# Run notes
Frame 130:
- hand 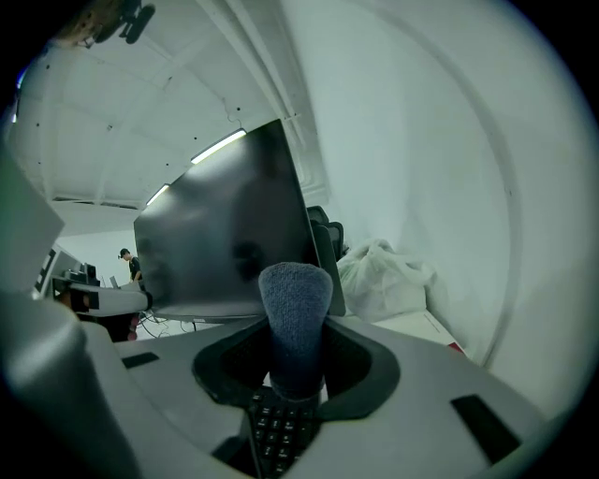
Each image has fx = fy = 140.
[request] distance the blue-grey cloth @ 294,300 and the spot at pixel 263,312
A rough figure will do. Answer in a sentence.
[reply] I get 18 cm.
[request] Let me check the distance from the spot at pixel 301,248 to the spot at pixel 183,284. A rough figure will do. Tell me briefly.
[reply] Straight line: 30 cm.
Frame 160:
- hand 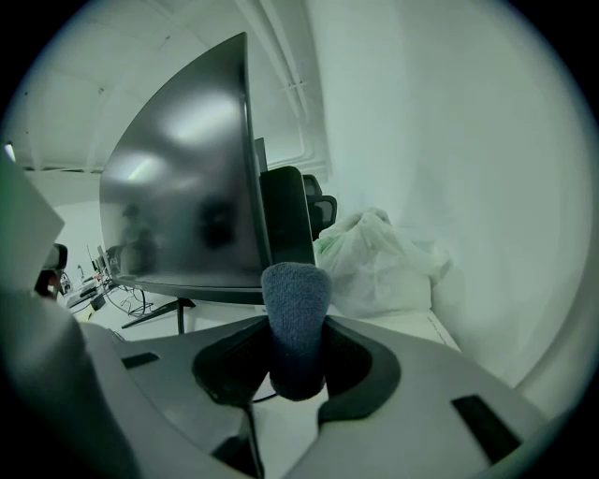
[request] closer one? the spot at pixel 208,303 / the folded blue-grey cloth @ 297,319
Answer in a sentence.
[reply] Pretty sure it's the folded blue-grey cloth @ 297,319.
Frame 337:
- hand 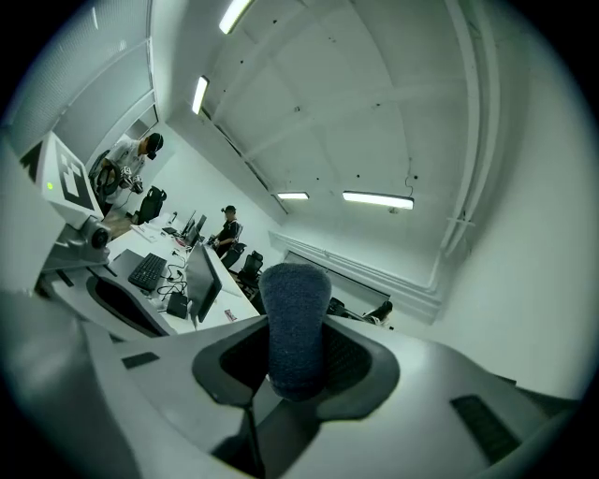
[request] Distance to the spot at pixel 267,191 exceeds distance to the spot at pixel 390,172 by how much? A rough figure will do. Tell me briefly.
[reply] Roughly 293 cm farther from the camera.
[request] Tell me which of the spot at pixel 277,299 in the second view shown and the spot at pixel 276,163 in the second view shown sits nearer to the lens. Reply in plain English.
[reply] Should be the spot at pixel 277,299 in the second view shown.
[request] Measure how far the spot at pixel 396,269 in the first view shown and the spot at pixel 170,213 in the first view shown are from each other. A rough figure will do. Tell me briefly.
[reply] Roughly 57 cm.
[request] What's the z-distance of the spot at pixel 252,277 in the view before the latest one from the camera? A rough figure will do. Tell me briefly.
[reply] About 11 cm.
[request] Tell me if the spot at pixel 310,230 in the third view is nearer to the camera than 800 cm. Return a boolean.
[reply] True
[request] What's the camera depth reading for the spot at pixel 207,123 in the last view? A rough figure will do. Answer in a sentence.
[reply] The depth is 294 cm.
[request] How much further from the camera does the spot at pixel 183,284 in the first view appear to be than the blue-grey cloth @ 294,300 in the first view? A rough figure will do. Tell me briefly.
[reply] Just about 20 cm.
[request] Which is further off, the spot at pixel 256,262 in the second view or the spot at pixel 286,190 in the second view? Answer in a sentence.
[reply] It would be the spot at pixel 286,190 in the second view.
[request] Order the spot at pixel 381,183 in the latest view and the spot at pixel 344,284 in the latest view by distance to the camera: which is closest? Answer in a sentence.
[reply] The spot at pixel 381,183 in the latest view is in front.
